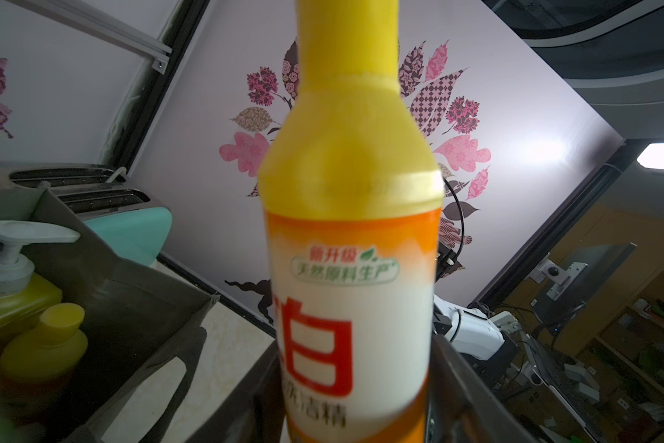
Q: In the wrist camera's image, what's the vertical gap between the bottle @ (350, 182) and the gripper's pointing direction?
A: up: 0.069 metres
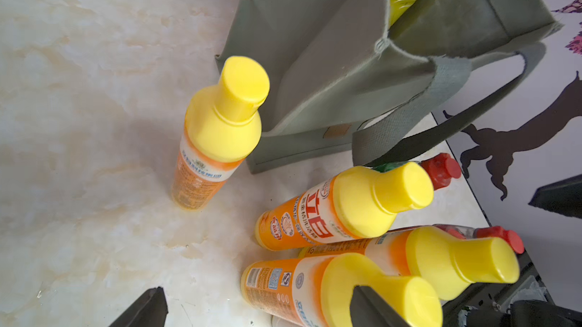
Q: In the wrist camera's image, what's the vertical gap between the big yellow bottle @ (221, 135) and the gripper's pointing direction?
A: up: 0.036 metres
